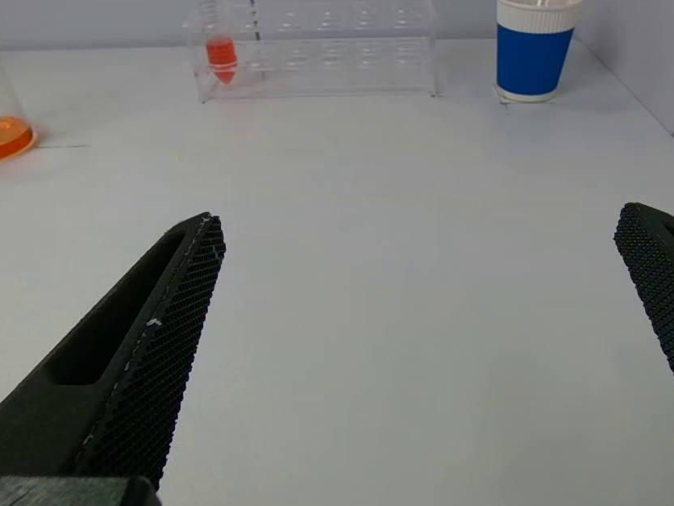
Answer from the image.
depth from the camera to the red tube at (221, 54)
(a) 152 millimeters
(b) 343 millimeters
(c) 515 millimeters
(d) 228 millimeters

(c) 515 millimeters

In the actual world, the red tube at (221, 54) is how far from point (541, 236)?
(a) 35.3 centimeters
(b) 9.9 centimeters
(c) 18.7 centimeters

(a) 35.3 centimeters

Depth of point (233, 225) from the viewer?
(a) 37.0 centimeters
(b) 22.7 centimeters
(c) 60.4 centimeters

(a) 37.0 centimeters

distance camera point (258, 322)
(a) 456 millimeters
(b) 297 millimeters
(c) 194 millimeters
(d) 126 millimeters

(b) 297 millimeters

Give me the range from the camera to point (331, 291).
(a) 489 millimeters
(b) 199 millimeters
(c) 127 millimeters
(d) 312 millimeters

(d) 312 millimeters

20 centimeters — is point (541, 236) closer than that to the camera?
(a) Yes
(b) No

(b) No

